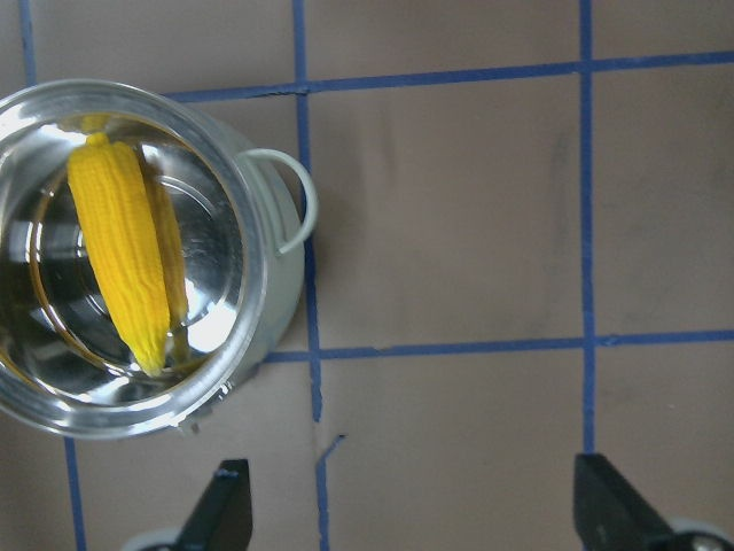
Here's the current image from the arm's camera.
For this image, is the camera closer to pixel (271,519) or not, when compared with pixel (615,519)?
no
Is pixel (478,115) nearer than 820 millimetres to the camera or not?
yes
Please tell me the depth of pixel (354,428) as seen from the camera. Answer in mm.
489 millimetres
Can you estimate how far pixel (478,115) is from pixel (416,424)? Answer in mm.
279 millimetres
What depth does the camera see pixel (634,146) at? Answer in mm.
450 millimetres
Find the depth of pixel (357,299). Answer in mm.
477 millimetres
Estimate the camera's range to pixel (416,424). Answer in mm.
486 millimetres
